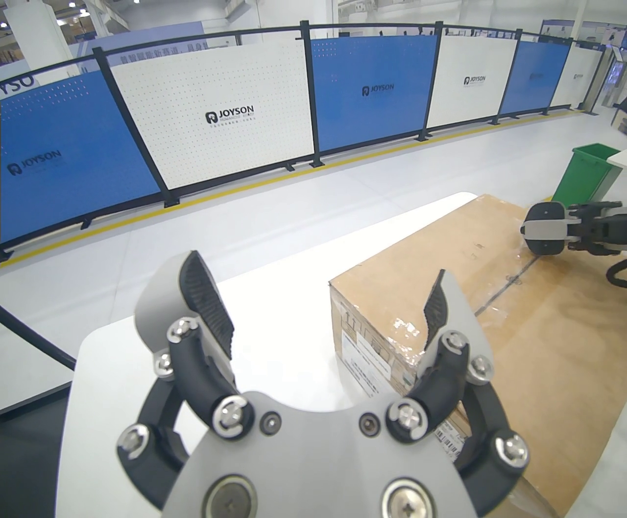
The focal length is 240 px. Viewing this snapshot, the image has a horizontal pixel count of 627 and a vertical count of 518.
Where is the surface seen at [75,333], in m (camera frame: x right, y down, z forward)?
(-1.304, 0.397, 1.163)

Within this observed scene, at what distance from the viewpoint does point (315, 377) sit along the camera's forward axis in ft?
1.113

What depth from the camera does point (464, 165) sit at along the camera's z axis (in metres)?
2.303

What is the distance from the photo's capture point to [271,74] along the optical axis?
6.220 ft

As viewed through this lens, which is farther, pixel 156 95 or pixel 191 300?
pixel 156 95

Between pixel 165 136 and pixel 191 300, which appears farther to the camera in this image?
pixel 165 136

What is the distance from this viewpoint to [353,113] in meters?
2.372

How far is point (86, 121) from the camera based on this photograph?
5.175ft

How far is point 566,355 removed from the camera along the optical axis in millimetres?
174

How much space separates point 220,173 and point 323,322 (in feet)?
7.380

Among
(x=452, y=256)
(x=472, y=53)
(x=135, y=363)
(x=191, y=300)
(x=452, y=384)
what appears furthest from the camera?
(x=472, y=53)

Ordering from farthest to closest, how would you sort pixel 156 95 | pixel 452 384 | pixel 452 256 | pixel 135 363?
pixel 156 95
pixel 135 363
pixel 452 256
pixel 452 384

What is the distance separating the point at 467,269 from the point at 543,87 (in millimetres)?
4977

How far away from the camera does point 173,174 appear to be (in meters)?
2.050

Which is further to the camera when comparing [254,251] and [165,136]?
[165,136]

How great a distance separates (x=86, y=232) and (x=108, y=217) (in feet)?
0.736

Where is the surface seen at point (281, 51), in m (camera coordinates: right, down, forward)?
(-0.312, -1.684, 1.822)

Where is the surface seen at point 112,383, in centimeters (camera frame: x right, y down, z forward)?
(-32.8, 19.7, 34.9)

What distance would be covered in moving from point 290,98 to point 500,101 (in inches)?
116.40

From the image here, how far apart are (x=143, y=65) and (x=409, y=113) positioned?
253.1cm

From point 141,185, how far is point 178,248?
0.874 m

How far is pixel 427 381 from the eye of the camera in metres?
0.072

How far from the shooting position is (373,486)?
0.047m
